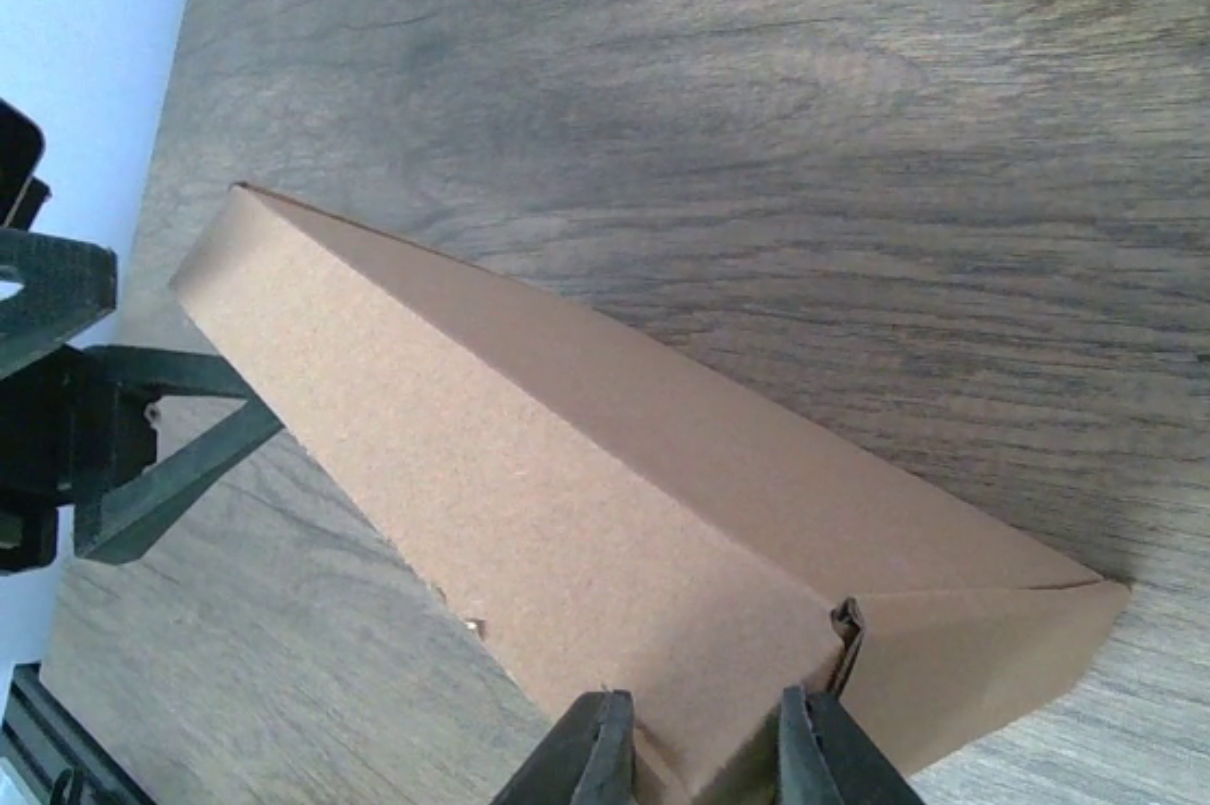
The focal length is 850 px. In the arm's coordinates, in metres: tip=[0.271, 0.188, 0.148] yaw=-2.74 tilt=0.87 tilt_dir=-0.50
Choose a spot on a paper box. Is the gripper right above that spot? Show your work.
Paper box: at (645, 529)
Where the gripper would land: (706, 743)
Offset right in the image ~ -0.011 m
Offset up in the image ~ 0.024 m
Image right, in the arm's axes = (cos(yaw), sin(yaw)) = (cos(-2.74), sin(-2.74)) = (-0.920, -0.391)
Image up, in the arm's axes = (-sin(yaw), cos(yaw)) = (0.391, -0.920)
Move = offset right * image right + offset up * image up = -0.011 * (-0.920, -0.391) + 0.024 * (0.391, -0.920) = (0.020, -0.018) m
New position = tip + move = (0.271, 0.188) + (0.020, -0.018) = (0.291, 0.170) m
Distance to move = sqrt(0.020**2 + (-0.018)**2) = 0.027 m
Lined up (within 0.02 m)? 0.027 >= 0.02, so no
